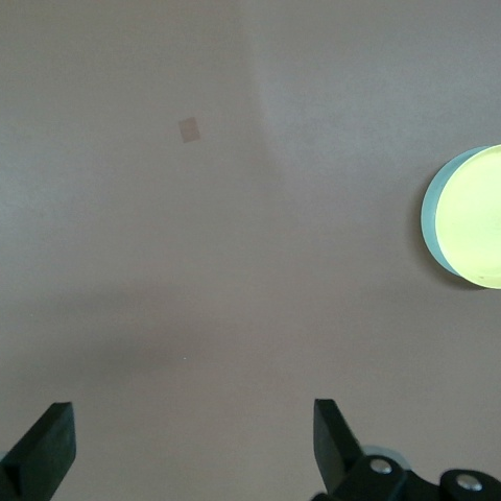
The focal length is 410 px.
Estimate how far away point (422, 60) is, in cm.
51.9
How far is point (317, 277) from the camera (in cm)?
56.3
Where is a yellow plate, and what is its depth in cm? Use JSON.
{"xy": [495, 203], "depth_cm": 53.3}
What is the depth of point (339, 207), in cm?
54.8
